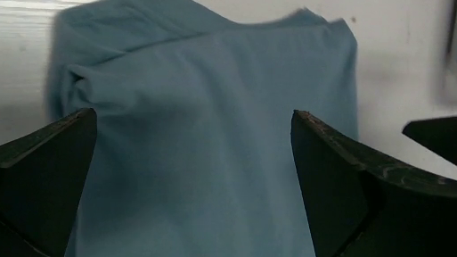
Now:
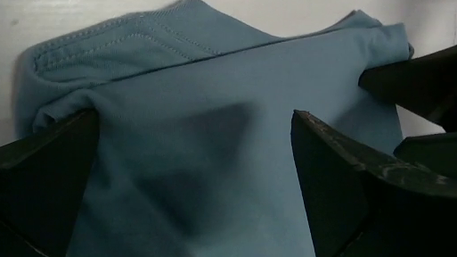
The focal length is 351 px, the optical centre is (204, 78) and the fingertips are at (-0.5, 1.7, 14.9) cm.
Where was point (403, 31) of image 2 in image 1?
[347, 27]
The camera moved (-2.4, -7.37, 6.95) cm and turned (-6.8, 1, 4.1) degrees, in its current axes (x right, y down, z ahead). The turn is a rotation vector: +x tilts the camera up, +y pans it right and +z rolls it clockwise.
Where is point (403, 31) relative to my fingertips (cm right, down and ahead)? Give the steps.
Match in image 1: (347, 27)
Lens distortion: small
With the camera's turn undone = (347, 27) rotated by (6.8, -1, -4.1) degrees = (338, -26)
Parallax in x = 338 - 403 = -65 px
Pixels from centre = 338 - 204 = 134 px
Depth = (focal length · move right - pixels from centre · move ahead) / parallax = (351 · (-2.4) - 134 · 6.95) / (-65) = (-842.4 - 931.3) / (-65) = -1773.7 / (-65) = 27.3 cm
Right of the camera ≈ 15.7 cm
Down from the camera ≈ -3.7 cm
From the fingertips = (right, down, depth) - fingertips = (15.7, -3.7, 27.3) - (-0.5, 1.7, 14.9) = (16.2, -5.4, 12.4) cm
If I closed now, would that point be between the fingertips? no
